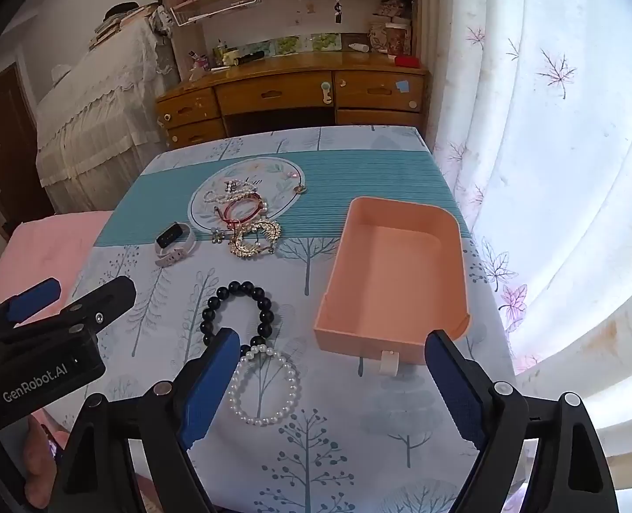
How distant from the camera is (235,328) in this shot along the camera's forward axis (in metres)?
0.27

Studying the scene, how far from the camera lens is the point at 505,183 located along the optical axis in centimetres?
32.7

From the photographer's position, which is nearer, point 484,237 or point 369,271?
point 369,271

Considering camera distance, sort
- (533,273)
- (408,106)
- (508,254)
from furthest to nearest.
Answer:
(408,106) → (508,254) → (533,273)

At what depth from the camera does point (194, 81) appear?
101.4 centimetres

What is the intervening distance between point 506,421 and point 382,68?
3.392 ft

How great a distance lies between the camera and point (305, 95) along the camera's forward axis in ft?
2.97

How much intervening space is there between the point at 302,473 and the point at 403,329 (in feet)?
0.55

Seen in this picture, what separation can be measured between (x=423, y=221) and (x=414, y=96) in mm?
789

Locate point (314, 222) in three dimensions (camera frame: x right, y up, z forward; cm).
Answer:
(-0.2, 4.5, 35.9)

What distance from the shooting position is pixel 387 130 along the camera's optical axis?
0.53 meters

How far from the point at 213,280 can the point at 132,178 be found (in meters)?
1.35

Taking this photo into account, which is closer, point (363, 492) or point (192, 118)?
point (363, 492)

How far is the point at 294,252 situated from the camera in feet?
1.08

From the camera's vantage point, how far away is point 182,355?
0.838 ft

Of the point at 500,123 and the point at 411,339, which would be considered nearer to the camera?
the point at 411,339

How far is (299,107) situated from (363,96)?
25.6 centimetres

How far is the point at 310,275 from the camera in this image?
0.30 meters

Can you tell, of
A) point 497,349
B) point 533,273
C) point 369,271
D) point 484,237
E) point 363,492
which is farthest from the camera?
point 484,237

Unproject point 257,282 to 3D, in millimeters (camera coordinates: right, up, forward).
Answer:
(-68, -30, 306)

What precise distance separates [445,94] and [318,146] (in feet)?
1.34

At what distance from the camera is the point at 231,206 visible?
40.6cm

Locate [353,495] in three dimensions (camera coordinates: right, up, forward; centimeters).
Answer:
(2.7, -19.6, 15.4)
